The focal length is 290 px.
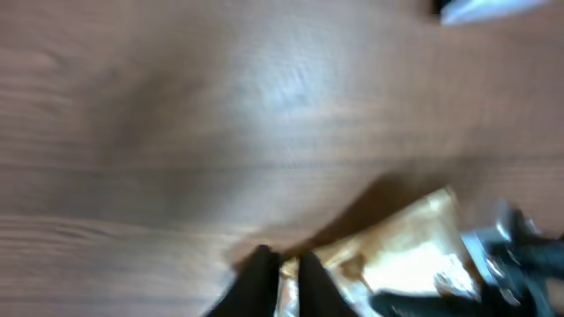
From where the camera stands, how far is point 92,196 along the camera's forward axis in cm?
22.1

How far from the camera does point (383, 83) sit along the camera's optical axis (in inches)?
9.57

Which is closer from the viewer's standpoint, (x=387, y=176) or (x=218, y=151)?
(x=218, y=151)

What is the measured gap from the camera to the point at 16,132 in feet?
0.661

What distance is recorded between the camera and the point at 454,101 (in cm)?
25.9

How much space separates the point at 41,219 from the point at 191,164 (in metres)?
0.121

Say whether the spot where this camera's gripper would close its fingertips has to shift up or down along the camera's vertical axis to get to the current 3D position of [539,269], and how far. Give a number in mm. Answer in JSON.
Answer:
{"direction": "down", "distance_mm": 31}

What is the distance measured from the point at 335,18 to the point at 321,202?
0.153 metres

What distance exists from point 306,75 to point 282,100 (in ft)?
0.092

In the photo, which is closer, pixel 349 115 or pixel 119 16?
pixel 119 16

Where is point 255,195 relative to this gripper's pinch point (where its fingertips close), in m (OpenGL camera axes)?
(-0.023, 0.004, -0.150)

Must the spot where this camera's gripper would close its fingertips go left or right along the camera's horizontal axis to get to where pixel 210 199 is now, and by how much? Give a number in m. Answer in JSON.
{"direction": "left", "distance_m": 0.060}

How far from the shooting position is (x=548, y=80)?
0.893 feet

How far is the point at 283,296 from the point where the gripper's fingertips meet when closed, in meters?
0.186

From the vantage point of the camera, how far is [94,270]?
0.235 meters

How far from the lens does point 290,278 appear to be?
0.266 metres

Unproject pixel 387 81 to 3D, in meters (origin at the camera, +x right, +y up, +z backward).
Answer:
(0.088, 0.067, -0.243)

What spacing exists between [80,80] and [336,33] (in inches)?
7.60

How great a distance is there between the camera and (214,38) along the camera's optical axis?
21.1 cm

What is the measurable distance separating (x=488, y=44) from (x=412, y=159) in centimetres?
12.1

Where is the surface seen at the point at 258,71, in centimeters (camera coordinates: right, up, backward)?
(-1.9, 6.9, -22.3)

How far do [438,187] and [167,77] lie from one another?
261 millimetres

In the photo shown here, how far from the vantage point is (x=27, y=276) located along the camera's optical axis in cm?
22.6

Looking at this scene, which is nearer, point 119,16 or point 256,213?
point 119,16

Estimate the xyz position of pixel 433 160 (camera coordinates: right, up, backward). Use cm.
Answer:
(14.1, -0.1, -27.0)
